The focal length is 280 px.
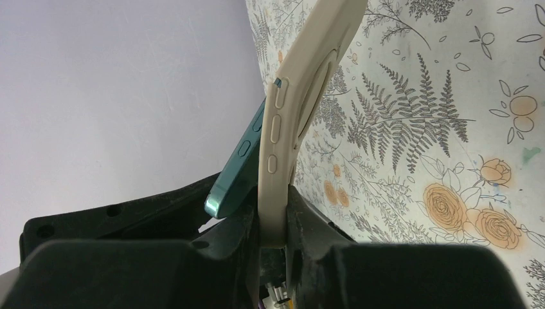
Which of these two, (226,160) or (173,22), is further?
(226,160)

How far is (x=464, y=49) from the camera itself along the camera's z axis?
168 millimetres

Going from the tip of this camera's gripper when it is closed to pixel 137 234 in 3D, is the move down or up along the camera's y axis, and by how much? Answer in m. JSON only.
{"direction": "down", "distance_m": 0.027}

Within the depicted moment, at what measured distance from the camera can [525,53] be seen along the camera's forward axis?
0.140m

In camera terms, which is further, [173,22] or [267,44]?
[173,22]

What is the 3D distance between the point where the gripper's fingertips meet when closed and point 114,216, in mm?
94

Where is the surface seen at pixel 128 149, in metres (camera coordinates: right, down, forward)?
(-0.352, -0.021, 0.665)

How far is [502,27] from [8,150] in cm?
82.9

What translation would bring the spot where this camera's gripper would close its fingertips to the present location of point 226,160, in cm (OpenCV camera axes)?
(-12.9, -1.0, 59.4)

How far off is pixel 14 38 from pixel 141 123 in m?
0.281

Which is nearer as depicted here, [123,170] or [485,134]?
[485,134]

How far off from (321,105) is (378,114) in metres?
0.120

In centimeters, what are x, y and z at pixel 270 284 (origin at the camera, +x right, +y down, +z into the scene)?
(-0.7, 20.1, 44.0)

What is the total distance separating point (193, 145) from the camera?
709 mm

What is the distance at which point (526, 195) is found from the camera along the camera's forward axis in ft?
0.517

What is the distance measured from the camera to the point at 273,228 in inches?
4.58

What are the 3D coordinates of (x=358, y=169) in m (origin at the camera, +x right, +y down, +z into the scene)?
(0.099, 0.014, 0.330)

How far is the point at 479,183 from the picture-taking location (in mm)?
183

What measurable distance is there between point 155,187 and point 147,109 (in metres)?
0.193

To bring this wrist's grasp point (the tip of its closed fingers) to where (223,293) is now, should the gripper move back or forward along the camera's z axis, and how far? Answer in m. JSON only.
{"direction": "back", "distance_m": 0.095}

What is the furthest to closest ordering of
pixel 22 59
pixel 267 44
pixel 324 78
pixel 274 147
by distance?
pixel 22 59 → pixel 267 44 → pixel 324 78 → pixel 274 147

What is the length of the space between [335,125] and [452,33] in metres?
0.185

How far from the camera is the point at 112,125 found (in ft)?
2.112

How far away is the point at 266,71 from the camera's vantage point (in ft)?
1.867

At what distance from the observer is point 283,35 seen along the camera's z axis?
433mm

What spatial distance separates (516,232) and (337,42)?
6.30 inches

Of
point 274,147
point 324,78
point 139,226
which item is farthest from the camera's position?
point 139,226
